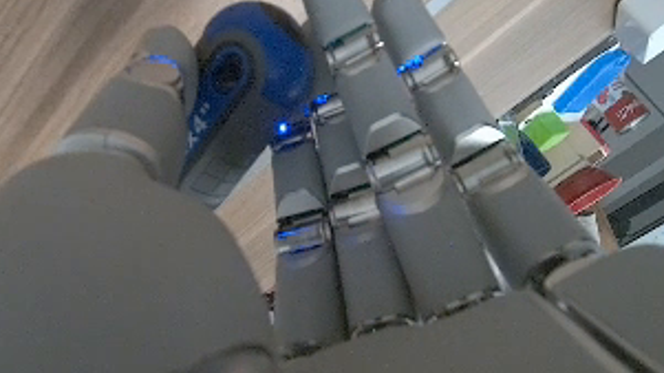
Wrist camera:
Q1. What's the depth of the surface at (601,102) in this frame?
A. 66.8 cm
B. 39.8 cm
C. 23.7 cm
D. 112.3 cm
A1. D

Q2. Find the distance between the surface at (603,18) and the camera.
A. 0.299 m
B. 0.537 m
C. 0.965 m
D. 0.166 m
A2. B

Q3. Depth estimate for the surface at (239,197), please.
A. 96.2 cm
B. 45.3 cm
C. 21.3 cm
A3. B

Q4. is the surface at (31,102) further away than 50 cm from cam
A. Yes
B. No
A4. B

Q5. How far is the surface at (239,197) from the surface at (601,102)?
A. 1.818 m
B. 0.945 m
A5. B

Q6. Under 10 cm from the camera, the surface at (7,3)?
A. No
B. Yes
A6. A

